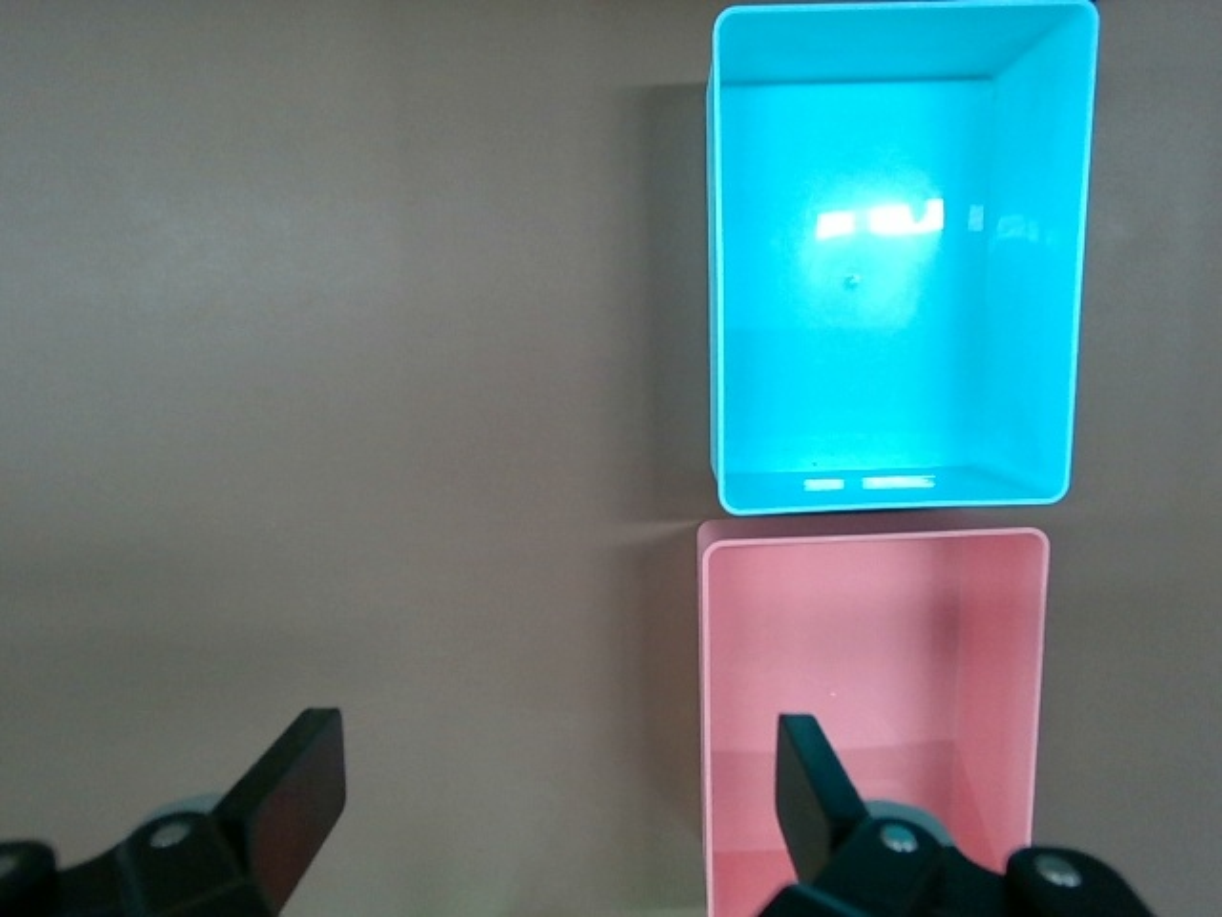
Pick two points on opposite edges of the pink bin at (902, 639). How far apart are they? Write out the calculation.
Physical size ≈ 25.3 cm
Edges: (703, 719), (1037, 719)
Apparent size = 1037 − 703 = 334 px
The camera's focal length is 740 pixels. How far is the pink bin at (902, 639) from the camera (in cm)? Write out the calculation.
Distance = focal length × physical size ÷ apparent size = 740 × 25.3 ÷ 334 = 56.1 cm
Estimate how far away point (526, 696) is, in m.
0.617
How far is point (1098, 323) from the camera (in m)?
0.577
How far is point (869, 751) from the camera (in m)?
0.629
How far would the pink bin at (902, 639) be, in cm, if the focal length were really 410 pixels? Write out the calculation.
Distance = focal length × physical size ÷ apparent size = 410 × 25.3 ÷ 334 = 31.1 cm
